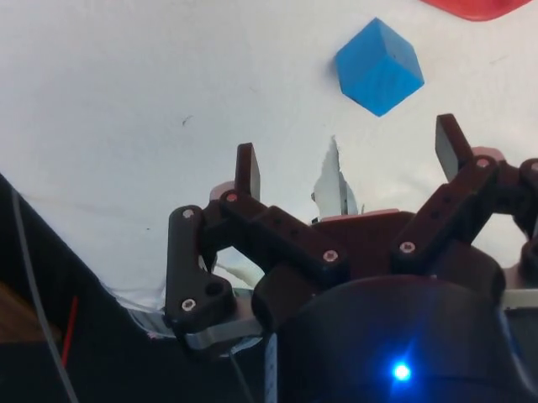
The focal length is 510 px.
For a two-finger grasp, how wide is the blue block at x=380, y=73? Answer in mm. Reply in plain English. The breadth of the blue block at x=380, y=73 is about 72 mm.
